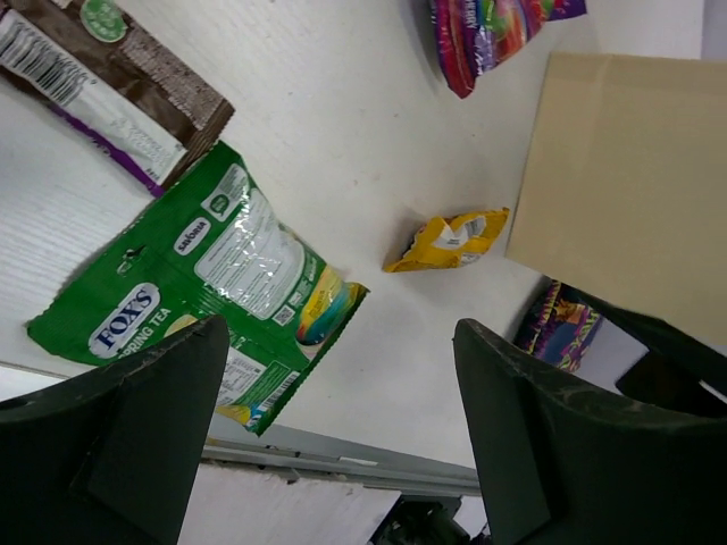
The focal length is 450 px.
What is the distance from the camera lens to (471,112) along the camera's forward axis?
0.367 metres

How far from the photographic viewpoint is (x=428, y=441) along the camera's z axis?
0.552 meters

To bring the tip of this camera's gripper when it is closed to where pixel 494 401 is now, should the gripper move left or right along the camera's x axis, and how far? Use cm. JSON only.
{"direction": "right", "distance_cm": 3.8}

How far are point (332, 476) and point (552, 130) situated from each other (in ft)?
1.318

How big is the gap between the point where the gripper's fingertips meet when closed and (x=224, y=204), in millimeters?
116

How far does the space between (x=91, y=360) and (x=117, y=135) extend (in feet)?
0.363

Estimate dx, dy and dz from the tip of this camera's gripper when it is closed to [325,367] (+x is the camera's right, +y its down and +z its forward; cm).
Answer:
(-1.9, 5.9, 22.3)

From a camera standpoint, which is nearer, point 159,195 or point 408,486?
point 159,195

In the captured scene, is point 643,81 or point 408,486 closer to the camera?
point 643,81

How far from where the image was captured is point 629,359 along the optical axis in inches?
31.32

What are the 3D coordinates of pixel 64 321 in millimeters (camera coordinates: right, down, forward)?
(-143, 22, 217)

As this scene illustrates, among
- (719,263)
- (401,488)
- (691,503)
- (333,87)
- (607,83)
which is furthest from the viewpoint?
(401,488)

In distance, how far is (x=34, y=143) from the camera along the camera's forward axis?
0.190 metres

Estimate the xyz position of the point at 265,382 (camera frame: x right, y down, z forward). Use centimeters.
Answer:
(-5.8, 6.9, 29.1)

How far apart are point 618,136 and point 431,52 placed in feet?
0.615

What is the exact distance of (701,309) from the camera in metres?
0.360

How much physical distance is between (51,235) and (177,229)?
56 millimetres

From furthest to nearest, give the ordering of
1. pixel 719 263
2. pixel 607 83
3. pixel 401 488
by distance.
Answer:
pixel 401 488 > pixel 607 83 > pixel 719 263

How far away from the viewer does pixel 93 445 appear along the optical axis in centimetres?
7.6

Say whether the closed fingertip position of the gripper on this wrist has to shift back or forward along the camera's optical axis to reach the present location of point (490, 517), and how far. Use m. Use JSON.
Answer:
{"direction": "back", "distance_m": 0.039}

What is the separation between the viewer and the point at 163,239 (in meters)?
0.228

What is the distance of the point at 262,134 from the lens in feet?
0.842

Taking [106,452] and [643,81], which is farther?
[643,81]

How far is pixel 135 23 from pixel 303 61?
9.4cm

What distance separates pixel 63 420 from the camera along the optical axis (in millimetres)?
68

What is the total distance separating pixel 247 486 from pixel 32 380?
194 millimetres

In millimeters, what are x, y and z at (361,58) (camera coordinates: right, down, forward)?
(4, -138, 279)
